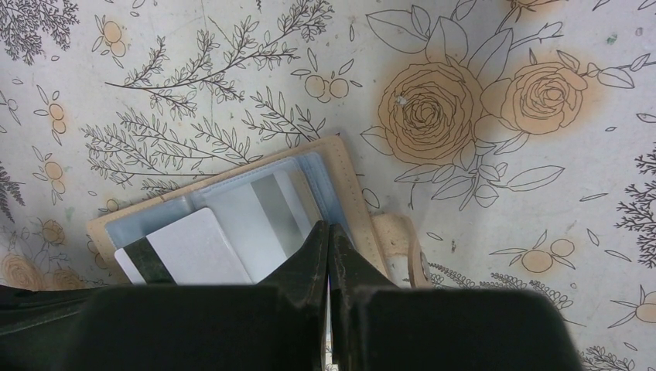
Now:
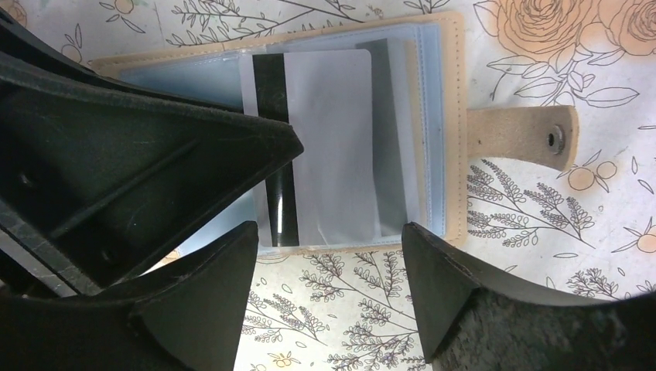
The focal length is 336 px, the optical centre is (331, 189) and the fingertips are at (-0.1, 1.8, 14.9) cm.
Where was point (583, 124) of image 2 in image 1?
[514, 209]
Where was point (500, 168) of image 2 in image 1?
[445, 267]
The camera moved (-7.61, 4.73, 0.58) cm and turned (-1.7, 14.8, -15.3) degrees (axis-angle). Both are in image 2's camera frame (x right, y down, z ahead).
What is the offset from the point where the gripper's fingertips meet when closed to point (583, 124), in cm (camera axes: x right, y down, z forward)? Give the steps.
Match in image 1: (514, 209)
Lens distortion: small
Corrected for the turn = (514, 209) rotated by (1.7, -14.8, 15.3) degrees = (405, 230)
Shift in x = 405 - 583 = -178 px
Pixels from centre = 405 - 331 = 74 px
Depth = (focal length * move right - pixels from centre * move ahead) / shift = (336 * (-7.61) - 74 * 0.58) / (-178) = (-2556.96 - 42.92) / (-178) = -2599.88 / (-178) = 14.6 cm
Right of the camera: about 11.1 cm
Down from the camera: about -2.9 cm
Offset = (right, down, depth) - fingertips = (11.1, -2.9, 14.6) - (-0.1, 1.8, 14.9) = (11.2, -4.7, -0.3) cm
Between the fingers? no
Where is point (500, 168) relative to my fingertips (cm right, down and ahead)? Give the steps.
Match in image 1: (445, 267)
Lens distortion: small
Corrected for the turn = (445, 267) rotated by (1.7, -14.8, 15.3) degrees = (333, 268)
Shift in x = 333 - 500 = -167 px
Pixels from centre = 333 - 331 = 2 px
Depth = (focal length * move right - pixels from centre * move ahead) / shift = (336 * (-7.61) - 2 * 0.58) / (-167) = (-2556.96 - 1.16) / (-167) = -2558.12 / (-167) = 15.3 cm
Right of the camera = (x - centre x) * depth / focal length = (500 - 331) * 15.3 / 336 = 7.7 cm
Down from the camera = (y - centre y) * depth / focal length = (168 - 189) * 15.3 / 336 = -1.0 cm
Offset = (right, down, depth) - fingertips = (7.7, -1.0, 15.3) - (-0.1, 1.8, 14.9) = (7.8, -2.8, 0.4) cm
Between the fingers? no
